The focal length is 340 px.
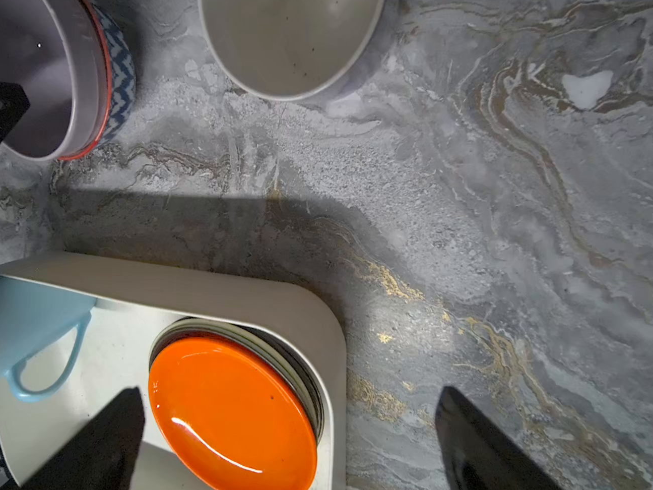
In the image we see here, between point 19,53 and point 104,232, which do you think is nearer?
point 19,53

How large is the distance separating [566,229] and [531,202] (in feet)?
0.078

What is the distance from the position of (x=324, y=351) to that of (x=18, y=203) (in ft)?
1.244

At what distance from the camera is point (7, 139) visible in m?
0.217

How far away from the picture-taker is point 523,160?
208 mm

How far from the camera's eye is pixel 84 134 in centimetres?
20.5

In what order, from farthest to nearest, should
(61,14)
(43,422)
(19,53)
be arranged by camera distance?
(43,422), (19,53), (61,14)

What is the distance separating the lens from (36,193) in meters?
0.329

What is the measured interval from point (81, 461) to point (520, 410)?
0.268 m

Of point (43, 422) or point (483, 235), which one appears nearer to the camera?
point (483, 235)

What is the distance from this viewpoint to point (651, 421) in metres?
0.235

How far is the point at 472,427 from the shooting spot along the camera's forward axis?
0.285ft

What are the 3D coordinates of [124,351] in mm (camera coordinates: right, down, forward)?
(-220, 107, 353)

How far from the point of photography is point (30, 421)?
36.1cm

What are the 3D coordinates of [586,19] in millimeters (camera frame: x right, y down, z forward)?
(132, -109, 181)

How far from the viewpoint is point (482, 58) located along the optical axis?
19.7cm

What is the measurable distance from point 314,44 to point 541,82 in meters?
0.133

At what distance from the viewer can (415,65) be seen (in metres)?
0.206

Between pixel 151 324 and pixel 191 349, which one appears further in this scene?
pixel 151 324

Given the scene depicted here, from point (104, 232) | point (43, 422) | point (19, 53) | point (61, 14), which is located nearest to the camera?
point (61, 14)

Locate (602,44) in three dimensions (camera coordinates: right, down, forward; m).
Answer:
(0.140, -0.097, 0.183)

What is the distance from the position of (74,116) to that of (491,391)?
325 millimetres

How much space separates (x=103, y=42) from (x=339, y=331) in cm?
24.1
